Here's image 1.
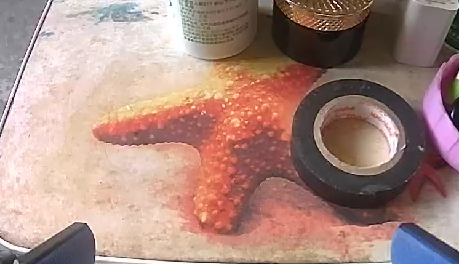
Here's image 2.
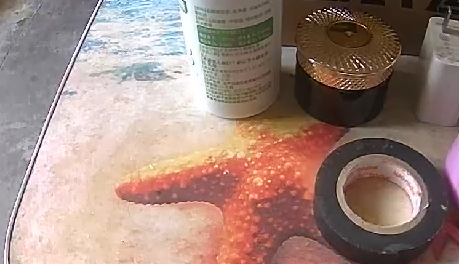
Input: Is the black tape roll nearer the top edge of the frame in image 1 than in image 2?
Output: yes
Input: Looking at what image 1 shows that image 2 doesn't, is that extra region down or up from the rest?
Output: down
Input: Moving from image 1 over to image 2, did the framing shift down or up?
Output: up
